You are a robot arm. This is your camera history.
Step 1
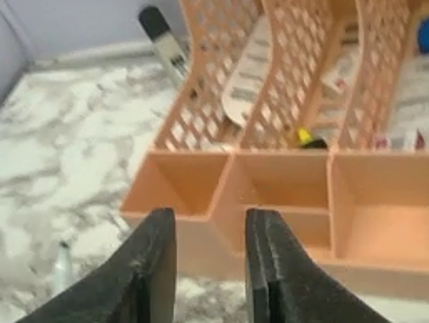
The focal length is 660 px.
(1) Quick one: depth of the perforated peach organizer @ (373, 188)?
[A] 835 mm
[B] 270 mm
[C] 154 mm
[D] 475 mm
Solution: [D]
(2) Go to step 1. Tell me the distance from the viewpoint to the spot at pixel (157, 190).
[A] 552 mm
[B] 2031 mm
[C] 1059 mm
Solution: [A]
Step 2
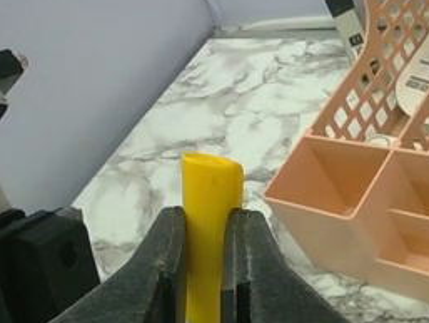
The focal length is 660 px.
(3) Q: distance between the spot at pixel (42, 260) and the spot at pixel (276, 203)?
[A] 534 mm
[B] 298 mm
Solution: [B]
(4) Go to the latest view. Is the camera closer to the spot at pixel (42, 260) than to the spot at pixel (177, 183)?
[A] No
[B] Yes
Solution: [B]
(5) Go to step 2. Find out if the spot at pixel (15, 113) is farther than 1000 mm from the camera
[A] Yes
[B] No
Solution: [B]
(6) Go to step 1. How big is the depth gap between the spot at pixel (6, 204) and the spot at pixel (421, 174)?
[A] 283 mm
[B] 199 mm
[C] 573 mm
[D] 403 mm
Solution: [A]
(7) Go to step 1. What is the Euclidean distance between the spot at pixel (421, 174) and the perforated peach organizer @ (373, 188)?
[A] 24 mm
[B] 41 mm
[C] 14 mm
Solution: [B]
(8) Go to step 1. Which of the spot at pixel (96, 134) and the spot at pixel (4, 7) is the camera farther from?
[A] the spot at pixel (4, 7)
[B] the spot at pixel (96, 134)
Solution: [A]
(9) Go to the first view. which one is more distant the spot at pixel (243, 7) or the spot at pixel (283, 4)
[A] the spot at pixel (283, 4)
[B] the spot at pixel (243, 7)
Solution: [B]
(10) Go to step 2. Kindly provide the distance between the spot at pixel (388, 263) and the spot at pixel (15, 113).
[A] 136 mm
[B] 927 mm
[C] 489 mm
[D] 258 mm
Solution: [C]
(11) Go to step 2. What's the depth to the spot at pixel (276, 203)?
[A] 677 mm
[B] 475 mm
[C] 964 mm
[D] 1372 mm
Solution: [B]
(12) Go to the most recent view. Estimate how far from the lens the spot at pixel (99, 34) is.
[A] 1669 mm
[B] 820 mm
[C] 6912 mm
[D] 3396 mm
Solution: [B]
